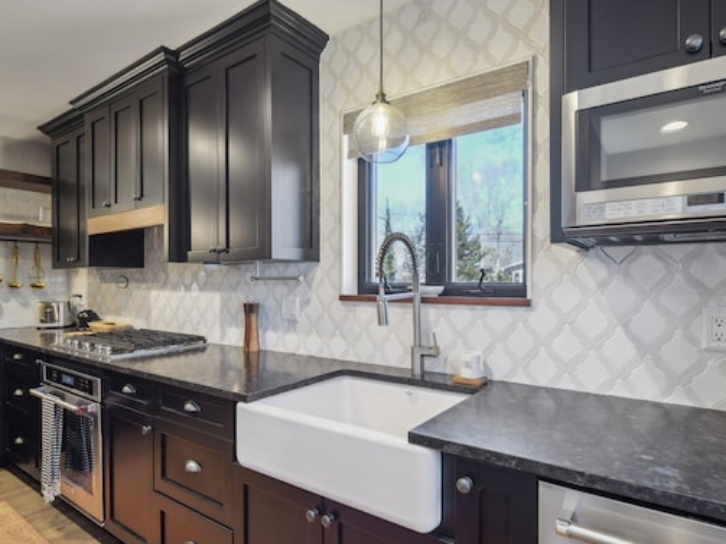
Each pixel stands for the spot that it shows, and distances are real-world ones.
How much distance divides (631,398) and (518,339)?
40 cm

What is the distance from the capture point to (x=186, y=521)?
1.73 m

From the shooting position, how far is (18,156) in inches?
149

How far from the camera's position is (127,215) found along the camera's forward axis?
263 centimetres

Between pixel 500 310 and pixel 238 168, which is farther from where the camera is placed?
pixel 238 168

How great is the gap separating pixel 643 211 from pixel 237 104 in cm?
180

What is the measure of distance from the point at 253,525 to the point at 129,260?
7.56ft

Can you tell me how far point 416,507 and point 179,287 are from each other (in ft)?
7.70

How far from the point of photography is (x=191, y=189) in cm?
235

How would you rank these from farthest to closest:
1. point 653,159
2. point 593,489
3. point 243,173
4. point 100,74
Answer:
1. point 100,74
2. point 243,173
3. point 653,159
4. point 593,489

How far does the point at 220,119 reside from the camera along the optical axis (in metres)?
2.18

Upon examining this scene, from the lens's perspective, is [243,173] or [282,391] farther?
[243,173]

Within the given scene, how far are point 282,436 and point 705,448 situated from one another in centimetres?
111

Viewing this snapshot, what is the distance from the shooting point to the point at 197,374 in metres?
1.80

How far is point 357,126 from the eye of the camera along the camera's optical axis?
155 cm

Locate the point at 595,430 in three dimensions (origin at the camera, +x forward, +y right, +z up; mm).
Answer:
(1064, 595, -406)

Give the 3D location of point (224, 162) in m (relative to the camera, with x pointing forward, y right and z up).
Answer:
(2.16, -0.67, 0.53)

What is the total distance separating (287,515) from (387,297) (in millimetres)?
771

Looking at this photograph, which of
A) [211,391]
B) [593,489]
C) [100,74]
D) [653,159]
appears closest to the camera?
[593,489]

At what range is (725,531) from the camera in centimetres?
70

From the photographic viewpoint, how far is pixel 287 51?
2036mm

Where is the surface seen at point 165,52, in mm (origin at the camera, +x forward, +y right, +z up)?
(2324, -1015, 1133)

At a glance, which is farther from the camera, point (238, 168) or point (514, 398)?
point (238, 168)
